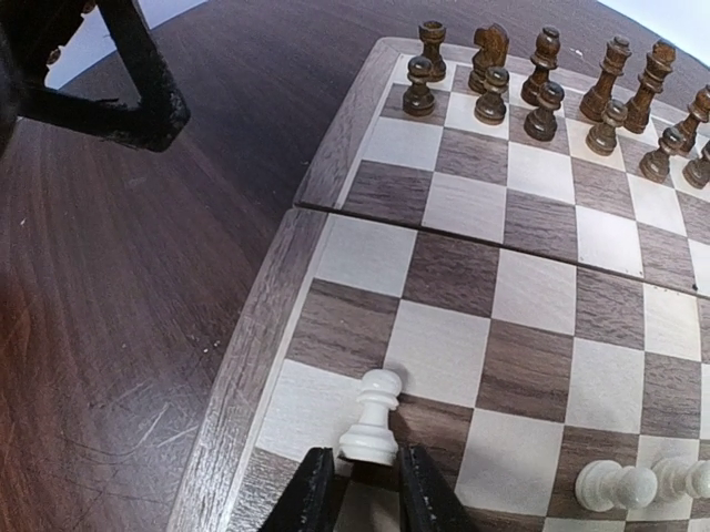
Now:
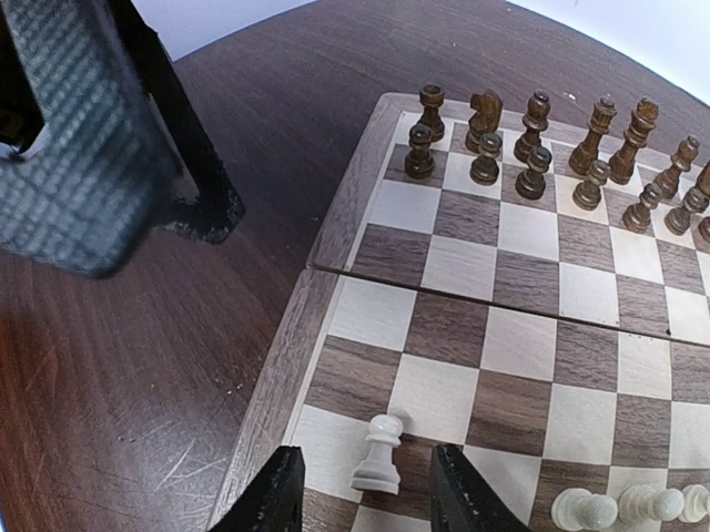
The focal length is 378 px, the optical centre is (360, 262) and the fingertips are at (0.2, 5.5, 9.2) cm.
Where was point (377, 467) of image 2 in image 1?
[370, 434]
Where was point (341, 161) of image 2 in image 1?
[334, 105]
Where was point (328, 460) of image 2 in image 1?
[313, 425]
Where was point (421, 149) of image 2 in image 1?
[420, 82]
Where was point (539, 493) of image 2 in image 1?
[561, 466]
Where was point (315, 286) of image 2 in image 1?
[301, 226]
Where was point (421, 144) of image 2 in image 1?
[420, 76]
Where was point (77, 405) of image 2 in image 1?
[47, 369]
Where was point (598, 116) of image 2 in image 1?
[612, 56]
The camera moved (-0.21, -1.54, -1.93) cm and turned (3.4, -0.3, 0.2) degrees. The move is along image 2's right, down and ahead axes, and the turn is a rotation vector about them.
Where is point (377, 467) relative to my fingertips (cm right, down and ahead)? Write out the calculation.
Match in image 1: (370, 434)
Lens distortion: too large to triangulate
Estimated depth ≈ 10.9 cm
Right of the camera ≈ 0.5 cm
Down from the camera ≈ 6.6 cm
From the fingertips = (right, down, depth) - fingertips = (0.5, 6.6, 10.9) - (0.2, 5.5, 9.2) = (0.3, 1.1, 1.7) cm
Between the fingers? maybe
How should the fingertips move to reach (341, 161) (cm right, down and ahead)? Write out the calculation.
Match in image 1: (334, 105)
Lens distortion: too large to triangulate
Estimated depth ≈ 23.7 cm
Right of the camera ≈ -1.3 cm
Down from the camera ≈ -6.5 cm
From the fingertips = (right, down, depth) - fingertips = (-1.3, -6.5, 23.7) - (0.2, 5.5, 9.2) = (-1.5, -12.0, 14.5) cm
Between the fingers? no
